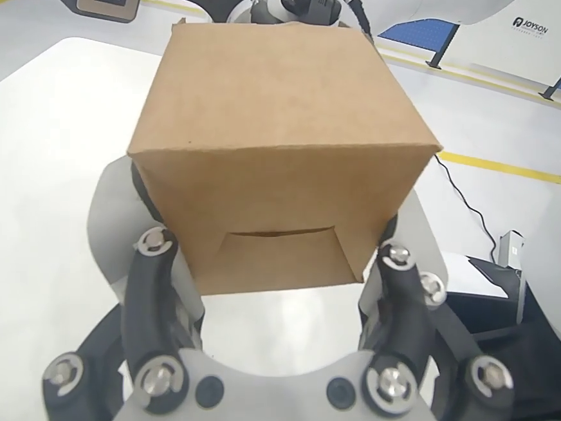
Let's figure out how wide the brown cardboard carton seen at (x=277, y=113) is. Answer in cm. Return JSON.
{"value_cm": 7.9}
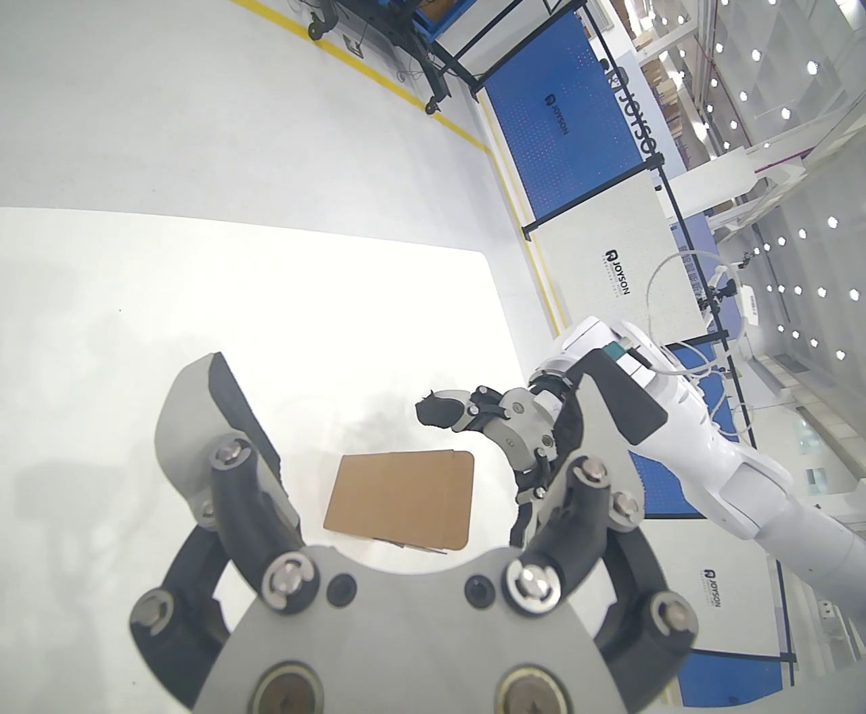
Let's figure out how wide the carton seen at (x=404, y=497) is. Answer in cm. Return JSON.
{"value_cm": 7.6}
